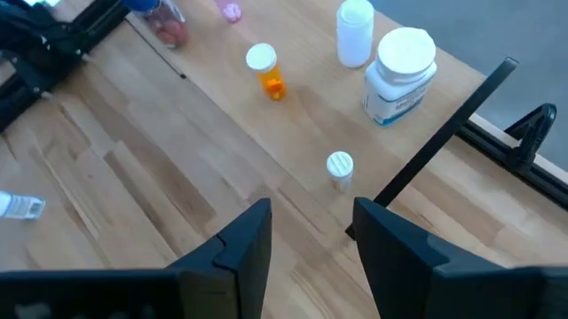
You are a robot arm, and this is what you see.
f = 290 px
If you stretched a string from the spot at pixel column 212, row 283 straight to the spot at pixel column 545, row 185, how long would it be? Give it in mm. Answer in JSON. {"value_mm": 454}
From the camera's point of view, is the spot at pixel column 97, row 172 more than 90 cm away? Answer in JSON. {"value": false}
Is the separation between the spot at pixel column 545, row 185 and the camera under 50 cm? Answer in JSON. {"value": true}
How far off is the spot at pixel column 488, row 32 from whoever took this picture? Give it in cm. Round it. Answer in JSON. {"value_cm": 133}
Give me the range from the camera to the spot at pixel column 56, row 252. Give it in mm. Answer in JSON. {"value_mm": 464}
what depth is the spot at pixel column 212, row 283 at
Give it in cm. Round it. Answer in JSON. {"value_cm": 5}
